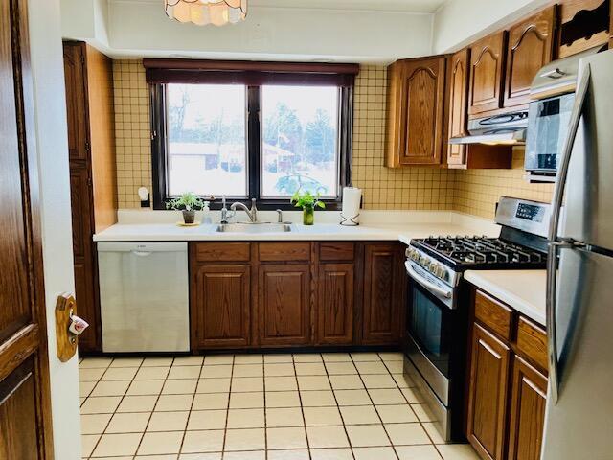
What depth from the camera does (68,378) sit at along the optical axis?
131 centimetres

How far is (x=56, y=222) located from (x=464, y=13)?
2.82 metres

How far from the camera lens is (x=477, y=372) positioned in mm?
2350

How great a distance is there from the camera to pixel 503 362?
6.88 feet

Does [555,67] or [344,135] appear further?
[344,135]

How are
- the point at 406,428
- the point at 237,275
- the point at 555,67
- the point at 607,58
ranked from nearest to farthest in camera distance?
the point at 607,58 → the point at 555,67 → the point at 406,428 → the point at 237,275

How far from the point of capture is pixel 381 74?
3.98 meters

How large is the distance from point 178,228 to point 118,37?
54.2 inches

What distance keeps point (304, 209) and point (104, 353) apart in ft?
5.89

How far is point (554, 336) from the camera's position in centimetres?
154

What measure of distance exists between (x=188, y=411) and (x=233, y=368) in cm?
61

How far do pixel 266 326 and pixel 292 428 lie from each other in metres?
1.01

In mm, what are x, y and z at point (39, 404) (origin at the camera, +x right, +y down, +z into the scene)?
(-573, 376, 1071)

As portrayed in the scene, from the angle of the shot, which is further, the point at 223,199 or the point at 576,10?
the point at 223,199

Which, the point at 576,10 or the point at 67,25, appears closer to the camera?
the point at 576,10

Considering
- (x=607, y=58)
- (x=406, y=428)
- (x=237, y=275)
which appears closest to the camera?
(x=607, y=58)

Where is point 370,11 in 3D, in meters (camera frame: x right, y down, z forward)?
(0.45, -1.56, 3.56)

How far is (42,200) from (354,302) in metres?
2.75

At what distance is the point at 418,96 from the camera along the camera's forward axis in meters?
3.63

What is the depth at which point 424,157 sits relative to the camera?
366 centimetres

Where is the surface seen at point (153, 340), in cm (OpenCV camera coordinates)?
(-108, 78, 352)

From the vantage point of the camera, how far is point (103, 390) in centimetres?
307

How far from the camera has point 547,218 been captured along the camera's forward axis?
264cm
